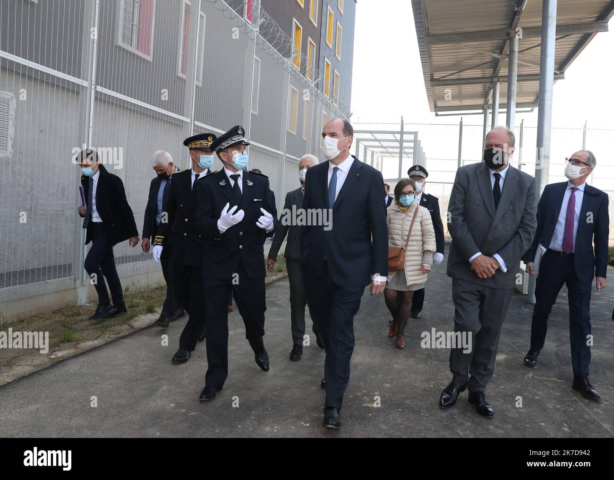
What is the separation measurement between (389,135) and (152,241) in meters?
20.6

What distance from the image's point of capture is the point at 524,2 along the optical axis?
10664 millimetres

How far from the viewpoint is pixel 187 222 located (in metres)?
4.91

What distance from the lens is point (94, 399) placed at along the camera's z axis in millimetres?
3756

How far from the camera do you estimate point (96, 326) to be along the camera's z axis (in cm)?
571

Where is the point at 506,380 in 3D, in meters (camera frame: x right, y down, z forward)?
(1.79, 1.26, 4.53)

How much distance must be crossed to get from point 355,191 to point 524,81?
1673cm

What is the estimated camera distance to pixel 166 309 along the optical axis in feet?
19.4

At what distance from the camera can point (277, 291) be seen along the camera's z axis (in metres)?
8.58

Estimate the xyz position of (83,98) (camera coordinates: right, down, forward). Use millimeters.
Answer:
(-2811, -1784, 6316)

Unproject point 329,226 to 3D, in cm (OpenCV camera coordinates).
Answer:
(17, -10, 363)

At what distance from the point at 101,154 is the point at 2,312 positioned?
2398mm

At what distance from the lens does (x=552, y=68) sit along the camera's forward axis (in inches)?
341

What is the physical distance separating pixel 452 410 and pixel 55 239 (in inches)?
194

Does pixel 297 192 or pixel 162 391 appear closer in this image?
pixel 162 391

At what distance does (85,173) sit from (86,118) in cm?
92

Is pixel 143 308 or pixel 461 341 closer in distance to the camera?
pixel 461 341

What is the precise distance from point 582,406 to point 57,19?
22.0 feet

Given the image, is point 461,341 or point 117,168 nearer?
point 461,341

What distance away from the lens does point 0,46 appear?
17.0 ft

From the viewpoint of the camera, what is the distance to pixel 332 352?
11.8 feet
